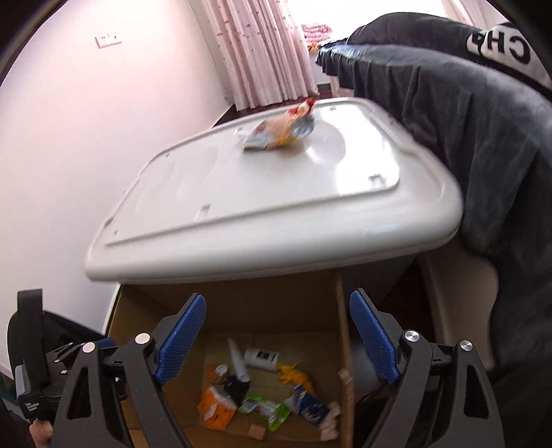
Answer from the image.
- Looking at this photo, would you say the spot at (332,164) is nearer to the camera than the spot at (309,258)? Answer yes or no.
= No.
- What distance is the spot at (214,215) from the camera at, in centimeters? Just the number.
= 25.8
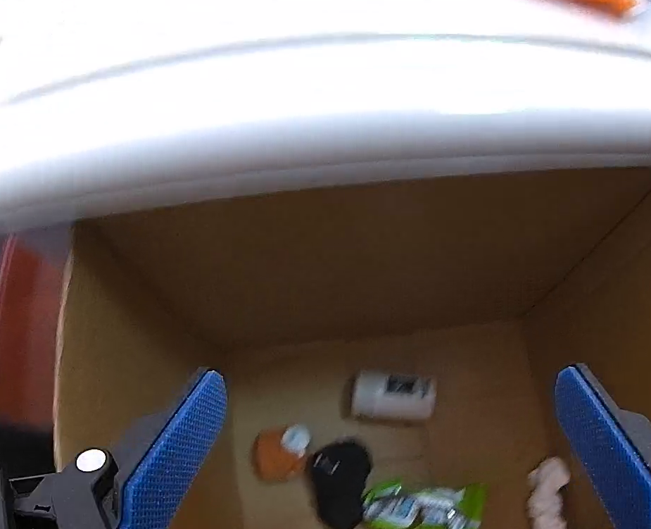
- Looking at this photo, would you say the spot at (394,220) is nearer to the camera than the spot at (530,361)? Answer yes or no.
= Yes.
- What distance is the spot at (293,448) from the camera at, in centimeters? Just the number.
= 39.3
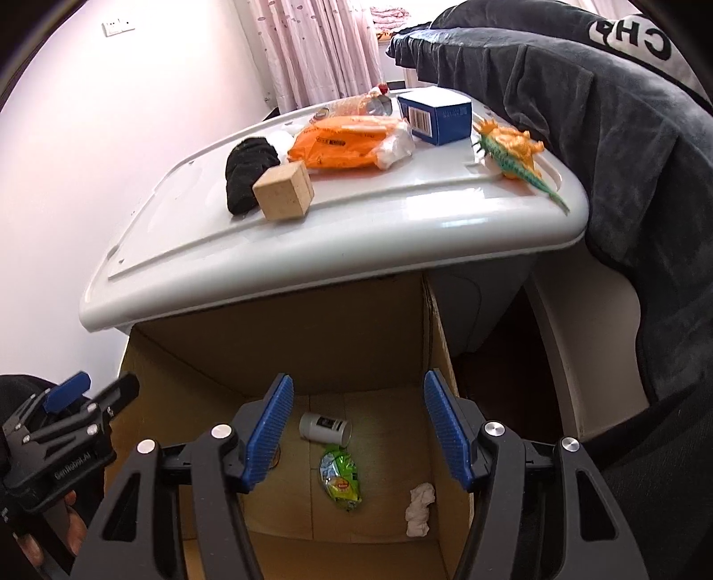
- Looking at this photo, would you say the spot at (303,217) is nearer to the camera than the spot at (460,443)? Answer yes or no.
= No.
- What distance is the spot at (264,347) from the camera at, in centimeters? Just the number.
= 30.7
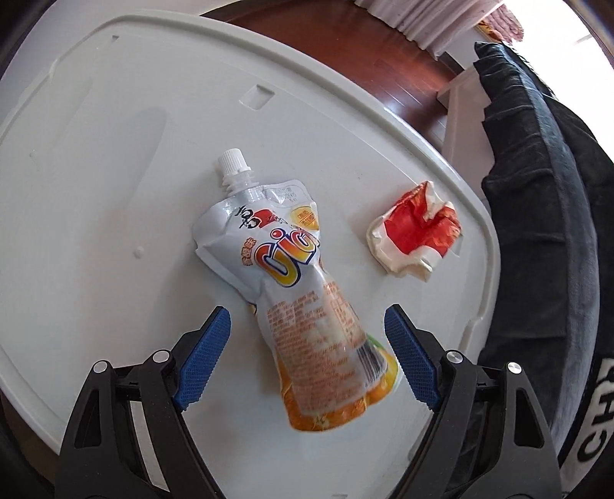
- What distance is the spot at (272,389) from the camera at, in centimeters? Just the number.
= 13.0
